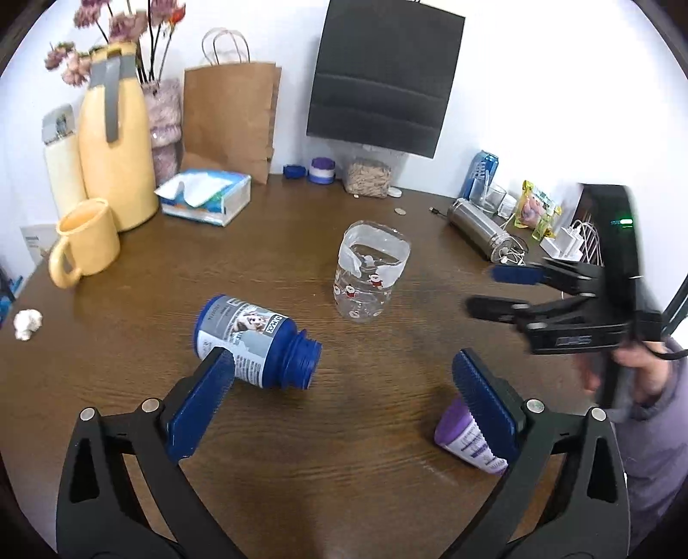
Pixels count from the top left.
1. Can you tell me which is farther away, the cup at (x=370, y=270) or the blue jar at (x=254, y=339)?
The cup.
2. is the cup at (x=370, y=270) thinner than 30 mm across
No.
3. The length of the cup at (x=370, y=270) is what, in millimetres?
103 mm.
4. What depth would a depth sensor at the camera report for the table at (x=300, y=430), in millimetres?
188 mm.
